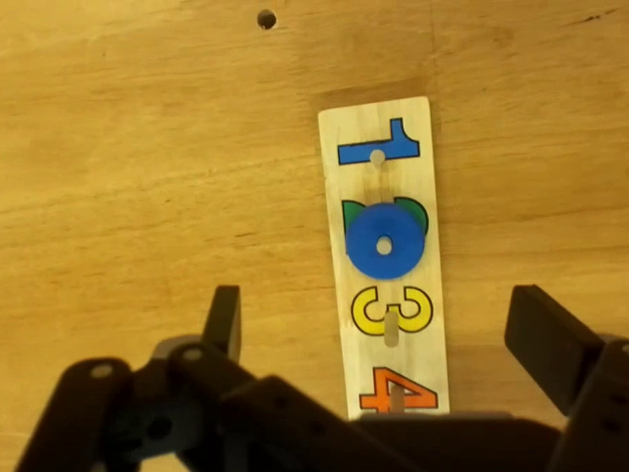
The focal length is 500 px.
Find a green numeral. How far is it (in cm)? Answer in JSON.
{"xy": [414, 206], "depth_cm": 25.5}
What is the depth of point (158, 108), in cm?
27.8
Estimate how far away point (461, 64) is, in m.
0.24
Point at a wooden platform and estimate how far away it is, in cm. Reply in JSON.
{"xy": [348, 183], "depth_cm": 25.9}
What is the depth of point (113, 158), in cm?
29.0
